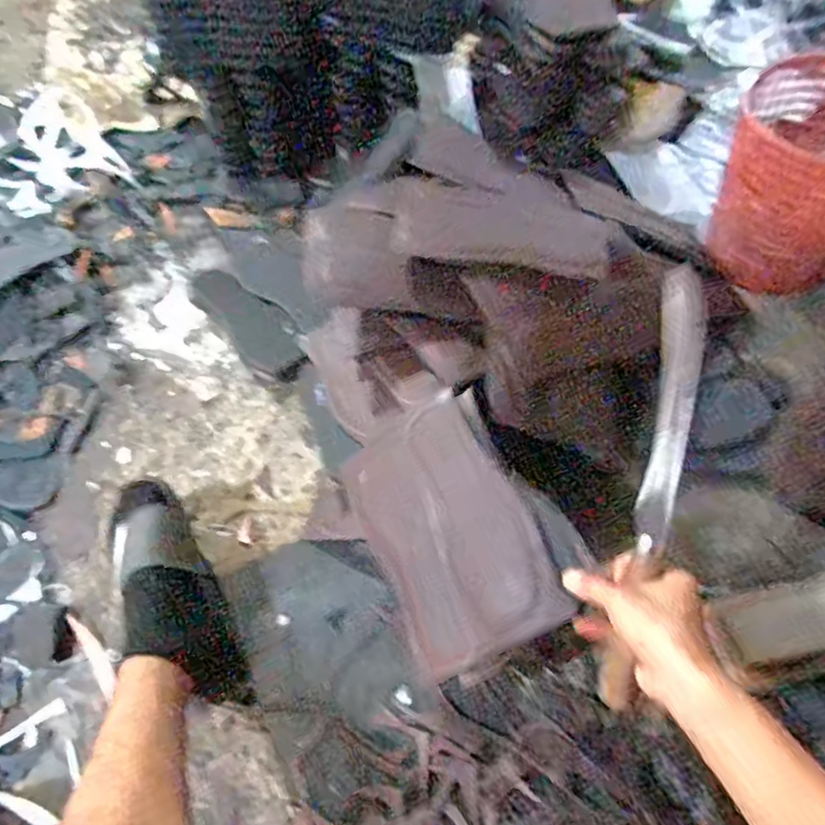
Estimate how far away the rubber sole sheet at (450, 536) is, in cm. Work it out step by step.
Edge pixels: (396, 409), (516, 647)
Real span across the view ≈ 27.4 cm
Span in pixels = √((516 − 396)² + (647 − 409)²) = 267 px
Focal length ≈ 600 px
Depth = focal length × real span ÷ span in pixels = 600 × 27.4 ÷ 267 = 61.6 cm
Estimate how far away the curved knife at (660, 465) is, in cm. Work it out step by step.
Edge pixels: (692, 268), (618, 710)
Real span across the view ≈ 36.0 cm
Span in pixels = √((692 − 618)² + (710 − 268)²) = 448 px
Depth = focal length × real span ÷ span in pixels = 600 × 36.0 ÷ 448 = 48.2 cm
